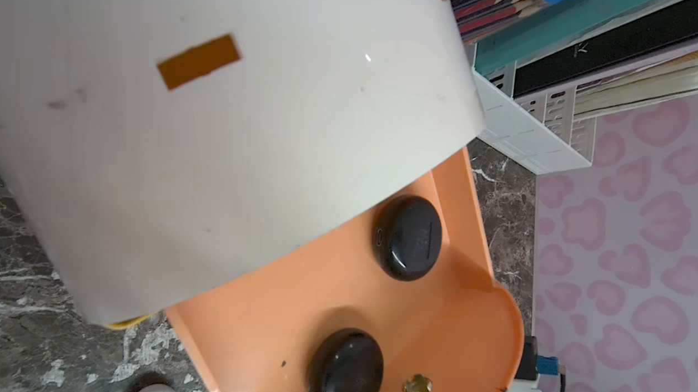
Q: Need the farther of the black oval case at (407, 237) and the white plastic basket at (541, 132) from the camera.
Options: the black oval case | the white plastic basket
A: the white plastic basket
